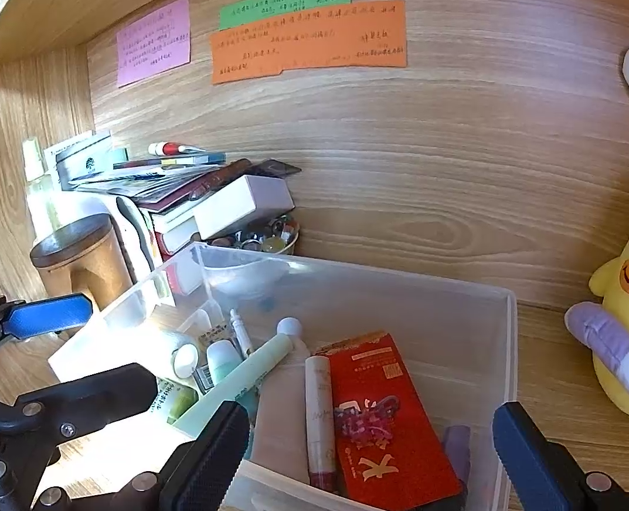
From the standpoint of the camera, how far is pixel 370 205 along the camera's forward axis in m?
0.343

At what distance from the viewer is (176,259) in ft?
0.925

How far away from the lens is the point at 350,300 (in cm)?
25.1

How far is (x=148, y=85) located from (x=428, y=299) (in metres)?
0.426

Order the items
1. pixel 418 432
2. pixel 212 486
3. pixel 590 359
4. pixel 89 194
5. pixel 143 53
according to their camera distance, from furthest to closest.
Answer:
1. pixel 143 53
2. pixel 89 194
3. pixel 590 359
4. pixel 418 432
5. pixel 212 486

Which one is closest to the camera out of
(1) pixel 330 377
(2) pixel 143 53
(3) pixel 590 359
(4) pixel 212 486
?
(4) pixel 212 486

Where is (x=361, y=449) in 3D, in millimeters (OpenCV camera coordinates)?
(23, 101, 169)

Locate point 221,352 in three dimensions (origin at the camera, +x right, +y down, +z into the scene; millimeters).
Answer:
(-69, 68, 251)

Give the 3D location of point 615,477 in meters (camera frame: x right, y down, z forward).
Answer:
(0.182, 0.131, 0.132)

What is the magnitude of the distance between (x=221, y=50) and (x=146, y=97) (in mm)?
139

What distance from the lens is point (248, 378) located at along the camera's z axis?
8.43 inches

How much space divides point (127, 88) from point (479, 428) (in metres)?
0.550

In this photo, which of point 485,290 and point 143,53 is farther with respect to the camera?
point 143,53

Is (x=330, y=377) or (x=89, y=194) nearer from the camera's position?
(x=330, y=377)

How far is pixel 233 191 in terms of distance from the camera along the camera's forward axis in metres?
0.319

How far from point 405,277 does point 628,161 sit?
219mm

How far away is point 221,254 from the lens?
294mm

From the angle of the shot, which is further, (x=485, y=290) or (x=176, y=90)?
(x=176, y=90)

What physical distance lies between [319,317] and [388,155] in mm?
157

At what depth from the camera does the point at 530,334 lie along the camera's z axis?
26.6cm

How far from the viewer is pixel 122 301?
23.5cm

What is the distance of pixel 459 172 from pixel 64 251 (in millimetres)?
342

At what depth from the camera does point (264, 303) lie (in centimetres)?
29.6
